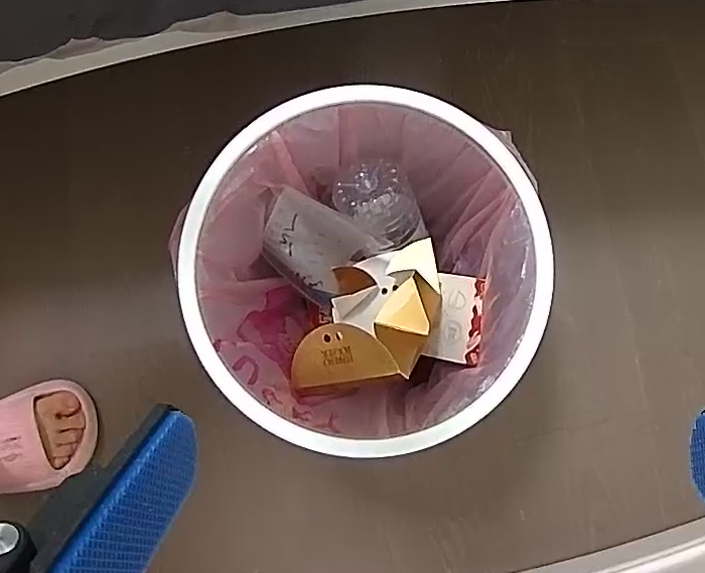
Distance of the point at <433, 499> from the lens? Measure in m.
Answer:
0.664m
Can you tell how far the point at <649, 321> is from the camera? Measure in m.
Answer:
0.662m
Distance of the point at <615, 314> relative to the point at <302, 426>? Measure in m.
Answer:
0.423m
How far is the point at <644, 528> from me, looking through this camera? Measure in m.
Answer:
0.645m
